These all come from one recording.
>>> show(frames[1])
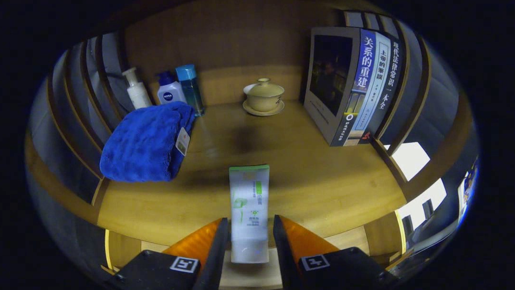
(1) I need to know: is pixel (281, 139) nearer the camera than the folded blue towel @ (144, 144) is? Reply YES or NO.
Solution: NO
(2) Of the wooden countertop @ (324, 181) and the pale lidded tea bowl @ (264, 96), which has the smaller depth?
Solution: the wooden countertop
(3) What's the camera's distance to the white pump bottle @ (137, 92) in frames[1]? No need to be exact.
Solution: 29cm
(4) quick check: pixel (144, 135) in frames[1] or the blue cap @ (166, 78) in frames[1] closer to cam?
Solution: pixel (144, 135) in frames[1]
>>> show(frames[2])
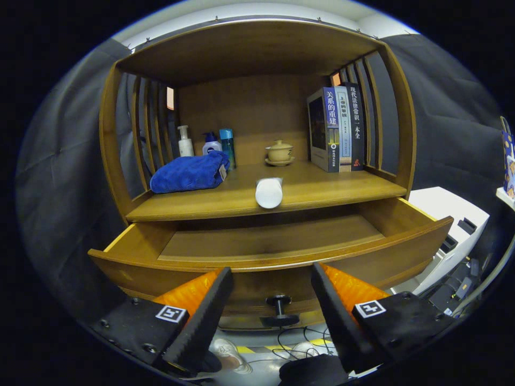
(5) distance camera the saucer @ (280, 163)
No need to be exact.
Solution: 53cm
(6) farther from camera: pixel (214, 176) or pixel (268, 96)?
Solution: pixel (268, 96)
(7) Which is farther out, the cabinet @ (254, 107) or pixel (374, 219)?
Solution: the cabinet @ (254, 107)
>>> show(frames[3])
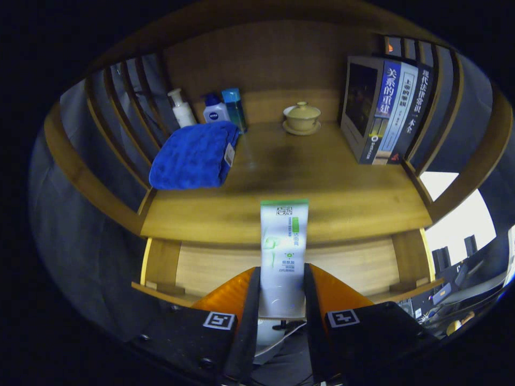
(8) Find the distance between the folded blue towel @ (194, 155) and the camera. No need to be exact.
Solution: 34cm
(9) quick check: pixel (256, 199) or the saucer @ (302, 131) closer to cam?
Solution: pixel (256, 199)
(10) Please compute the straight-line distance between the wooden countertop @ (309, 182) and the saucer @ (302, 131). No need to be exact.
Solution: 17cm
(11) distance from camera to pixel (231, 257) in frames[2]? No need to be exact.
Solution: 34cm
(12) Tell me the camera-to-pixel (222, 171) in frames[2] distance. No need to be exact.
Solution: 46cm
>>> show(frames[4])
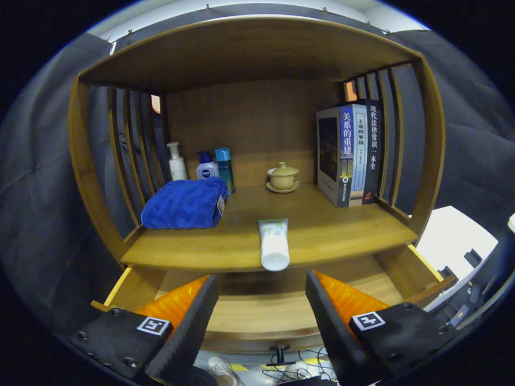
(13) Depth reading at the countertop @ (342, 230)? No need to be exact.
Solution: 31cm
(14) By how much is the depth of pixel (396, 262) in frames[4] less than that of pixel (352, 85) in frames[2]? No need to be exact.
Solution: 5cm
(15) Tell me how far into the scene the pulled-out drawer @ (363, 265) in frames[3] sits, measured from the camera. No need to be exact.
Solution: 29cm
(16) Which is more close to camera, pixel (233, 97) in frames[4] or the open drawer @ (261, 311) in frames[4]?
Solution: the open drawer @ (261, 311) in frames[4]
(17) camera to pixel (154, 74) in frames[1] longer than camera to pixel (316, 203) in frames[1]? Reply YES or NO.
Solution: YES
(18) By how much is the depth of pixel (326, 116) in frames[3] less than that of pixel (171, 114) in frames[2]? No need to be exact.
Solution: 9cm
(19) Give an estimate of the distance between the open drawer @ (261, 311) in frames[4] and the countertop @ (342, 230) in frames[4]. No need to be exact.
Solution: 23cm
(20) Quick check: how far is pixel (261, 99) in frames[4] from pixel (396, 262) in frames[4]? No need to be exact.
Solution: 60cm
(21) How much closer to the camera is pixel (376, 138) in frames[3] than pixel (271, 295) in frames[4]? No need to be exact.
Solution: 8cm
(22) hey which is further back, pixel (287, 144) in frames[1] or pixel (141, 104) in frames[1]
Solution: pixel (141, 104) in frames[1]
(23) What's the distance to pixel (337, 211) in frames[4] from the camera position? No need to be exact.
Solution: 39cm
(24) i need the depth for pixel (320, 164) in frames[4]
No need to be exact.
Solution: 51cm
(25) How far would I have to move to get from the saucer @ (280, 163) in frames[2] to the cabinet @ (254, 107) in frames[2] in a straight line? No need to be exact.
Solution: 26cm
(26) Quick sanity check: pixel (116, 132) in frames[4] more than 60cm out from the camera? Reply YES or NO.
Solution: NO
